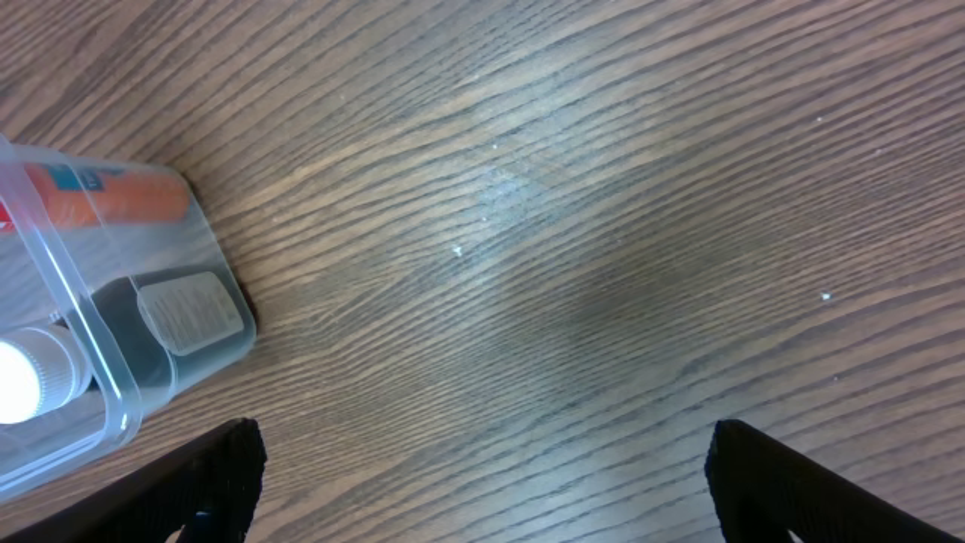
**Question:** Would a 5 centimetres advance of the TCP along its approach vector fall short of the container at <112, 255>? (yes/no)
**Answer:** yes

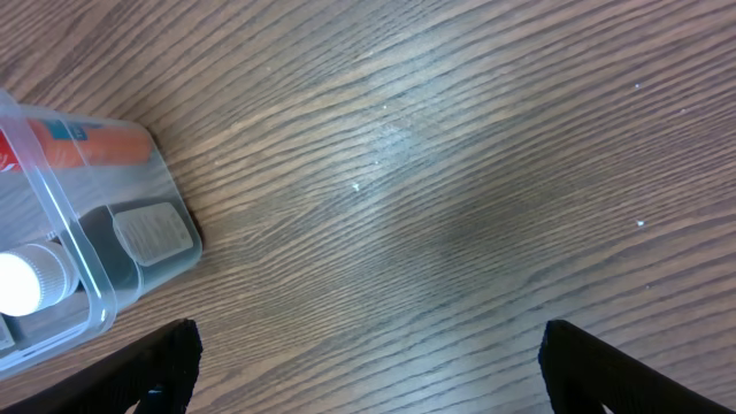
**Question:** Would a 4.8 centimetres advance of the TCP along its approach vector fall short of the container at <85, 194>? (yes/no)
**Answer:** yes

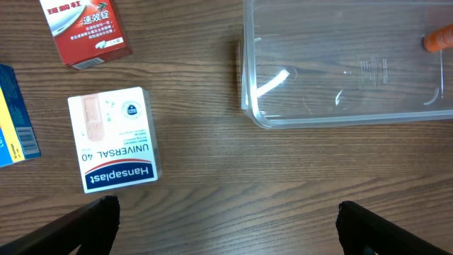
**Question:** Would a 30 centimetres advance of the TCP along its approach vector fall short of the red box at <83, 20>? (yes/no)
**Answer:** no

